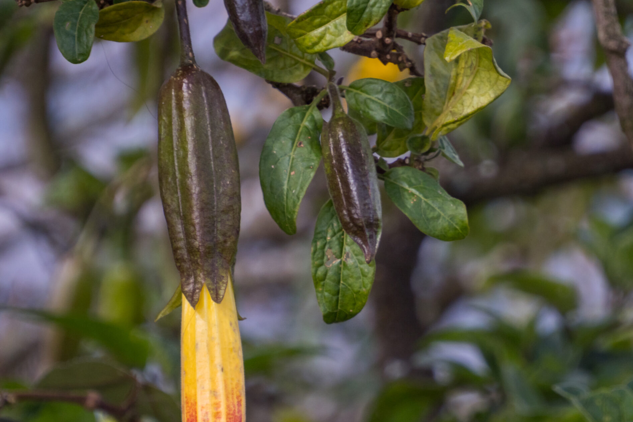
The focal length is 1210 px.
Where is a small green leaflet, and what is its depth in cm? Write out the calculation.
Position in the image: (289, 163)
Edge pixels: (279, 227), (301, 106)
Size in pixels = √((301 - 279)² + (227 - 106)²) = 123 px
True size ≈ 4.8 cm
Distance from the camera = focal length × true size / size in pixels = 1210 × 4.8 / 123 = 47.2 cm
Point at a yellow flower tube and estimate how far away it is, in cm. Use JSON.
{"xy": [213, 418], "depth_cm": 46.4}
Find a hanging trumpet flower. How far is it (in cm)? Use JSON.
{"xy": [204, 295], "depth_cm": 47.1}
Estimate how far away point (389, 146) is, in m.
0.51
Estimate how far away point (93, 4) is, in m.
0.46
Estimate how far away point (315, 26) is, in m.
0.47
